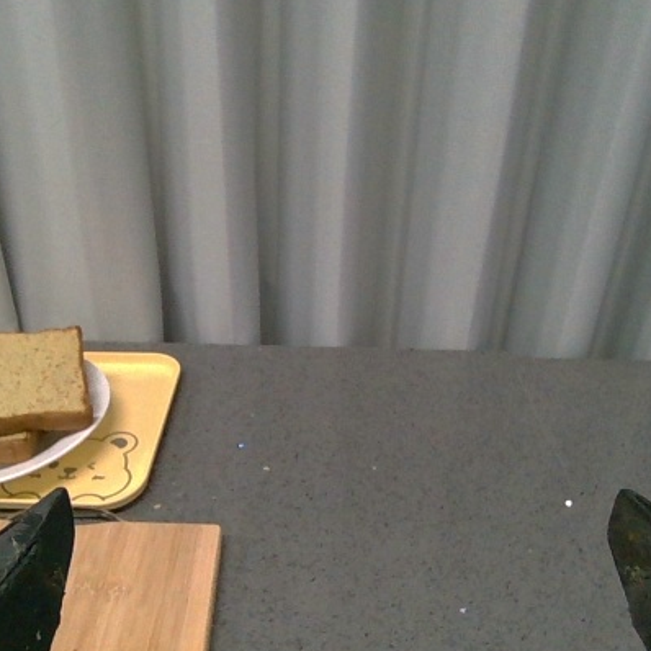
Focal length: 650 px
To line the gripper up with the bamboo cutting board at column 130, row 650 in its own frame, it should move 9.1 cm to the left and 26.1 cm down.
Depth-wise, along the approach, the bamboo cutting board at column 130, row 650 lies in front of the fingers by 16.2 cm.
